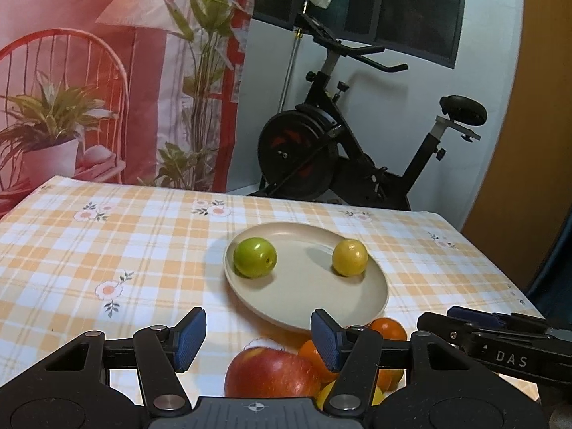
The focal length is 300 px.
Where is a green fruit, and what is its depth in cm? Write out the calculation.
Position in the image: (254, 258)
Opposite edges: (232, 258), (277, 258)
Apparent span = 277 − 232 = 45 px
Physical span ≈ 5.0 cm
Distance = focal length × physical span / apparent span = 300 × 5.0 / 45 = 33.3 cm
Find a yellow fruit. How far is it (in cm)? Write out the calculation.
Position in the image: (350, 257)
Opposite edges: (331, 258), (369, 258)
Apparent span = 369 − 331 = 38 px
Physical span ≈ 4.8 cm
Distance = focal length × physical span / apparent span = 300 × 4.8 / 38 = 37.9 cm
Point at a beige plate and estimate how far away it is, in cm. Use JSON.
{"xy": [343, 309], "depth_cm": 31.8}
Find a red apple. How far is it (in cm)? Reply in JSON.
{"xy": [271, 373], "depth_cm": 18.2}
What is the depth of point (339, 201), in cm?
156.7
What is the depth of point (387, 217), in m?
0.562
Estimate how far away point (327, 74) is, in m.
1.187
